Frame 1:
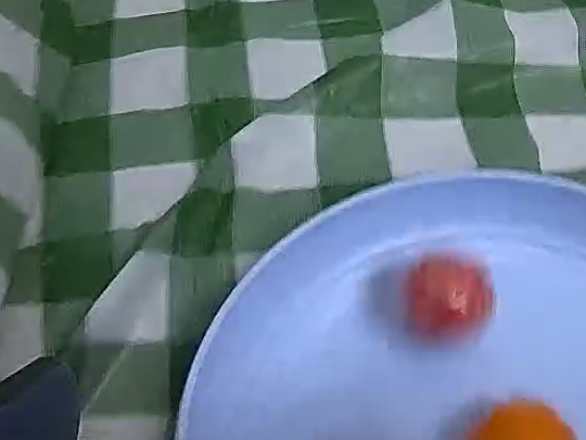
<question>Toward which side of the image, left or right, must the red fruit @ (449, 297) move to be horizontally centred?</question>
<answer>left</answer>
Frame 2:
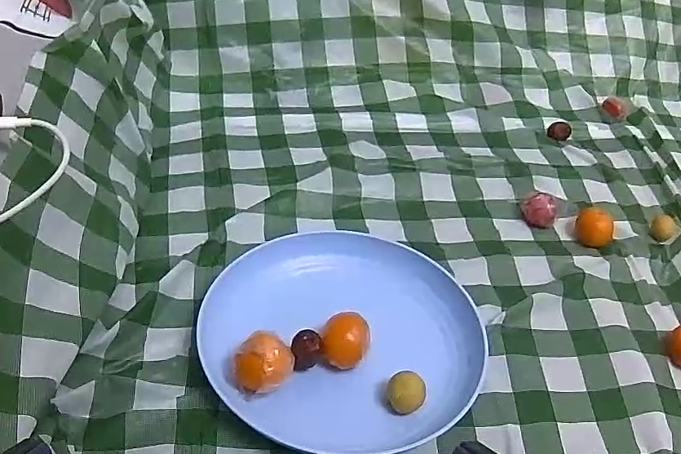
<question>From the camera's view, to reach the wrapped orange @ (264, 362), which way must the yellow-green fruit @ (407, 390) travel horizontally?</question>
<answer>left</answer>
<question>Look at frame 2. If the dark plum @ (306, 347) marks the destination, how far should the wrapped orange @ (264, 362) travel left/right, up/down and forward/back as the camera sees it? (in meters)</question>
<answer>right by 0.028 m; up by 0.008 m; forward by 0.016 m</answer>
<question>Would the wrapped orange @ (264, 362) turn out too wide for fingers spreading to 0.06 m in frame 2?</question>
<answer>no</answer>
